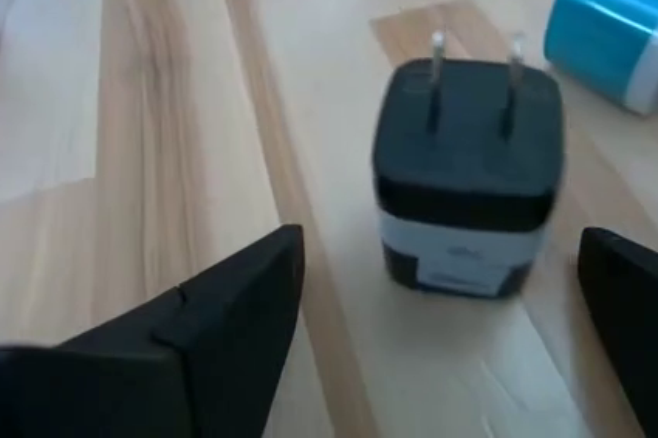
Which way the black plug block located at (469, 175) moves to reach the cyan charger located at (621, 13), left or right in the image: right.
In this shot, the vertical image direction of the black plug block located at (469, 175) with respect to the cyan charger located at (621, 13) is down.
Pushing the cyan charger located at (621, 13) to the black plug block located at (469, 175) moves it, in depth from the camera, closer
